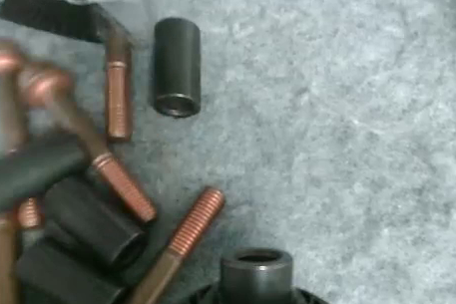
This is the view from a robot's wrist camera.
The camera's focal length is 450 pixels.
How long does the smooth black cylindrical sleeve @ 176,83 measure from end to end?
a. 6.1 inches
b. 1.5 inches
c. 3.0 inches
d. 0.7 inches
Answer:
b
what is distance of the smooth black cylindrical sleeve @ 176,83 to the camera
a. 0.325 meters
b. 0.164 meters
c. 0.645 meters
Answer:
b
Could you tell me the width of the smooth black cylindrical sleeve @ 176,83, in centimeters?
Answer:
1.8 centimeters
